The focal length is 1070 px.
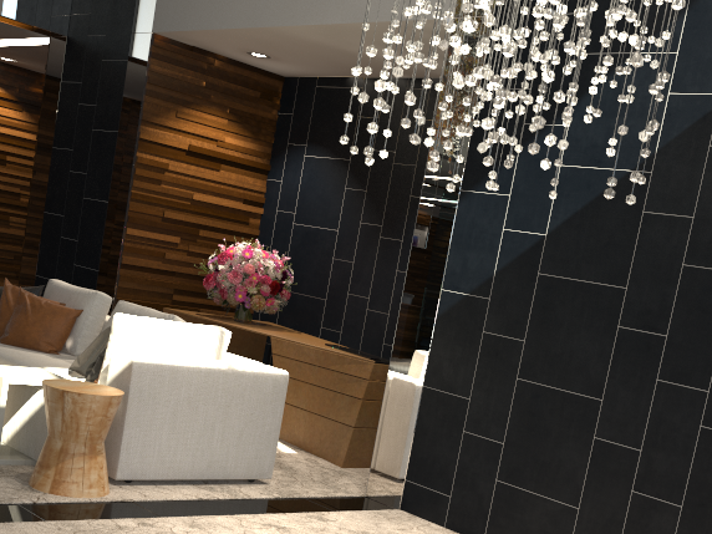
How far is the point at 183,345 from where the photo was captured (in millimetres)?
5948

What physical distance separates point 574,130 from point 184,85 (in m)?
4.23

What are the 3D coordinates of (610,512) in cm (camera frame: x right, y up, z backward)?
(124, -119, -509)

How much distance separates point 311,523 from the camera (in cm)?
542

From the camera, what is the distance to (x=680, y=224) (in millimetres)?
5067

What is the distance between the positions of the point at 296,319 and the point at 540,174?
12.3ft

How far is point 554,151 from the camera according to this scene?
5.68 m

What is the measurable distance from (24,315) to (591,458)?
391cm

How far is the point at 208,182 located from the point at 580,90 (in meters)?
4.30

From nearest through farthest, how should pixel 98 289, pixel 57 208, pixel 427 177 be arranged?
pixel 427 177 < pixel 98 289 < pixel 57 208

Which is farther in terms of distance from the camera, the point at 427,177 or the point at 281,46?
the point at 281,46

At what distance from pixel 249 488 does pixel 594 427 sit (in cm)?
199

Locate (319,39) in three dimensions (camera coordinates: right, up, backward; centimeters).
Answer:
(-24, 152, -770)

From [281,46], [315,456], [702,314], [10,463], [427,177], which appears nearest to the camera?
[702,314]

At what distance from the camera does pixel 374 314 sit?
27.5 ft

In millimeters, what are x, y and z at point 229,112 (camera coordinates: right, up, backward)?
(-1037, 1243, -9258)

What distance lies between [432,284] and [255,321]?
10.1 feet

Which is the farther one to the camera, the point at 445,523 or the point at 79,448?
the point at 445,523

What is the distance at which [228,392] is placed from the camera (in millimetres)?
5902

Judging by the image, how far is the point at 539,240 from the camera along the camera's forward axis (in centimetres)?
566

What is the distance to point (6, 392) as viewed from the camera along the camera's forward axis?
18.1 ft

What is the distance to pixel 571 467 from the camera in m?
5.30

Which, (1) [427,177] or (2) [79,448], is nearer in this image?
(2) [79,448]
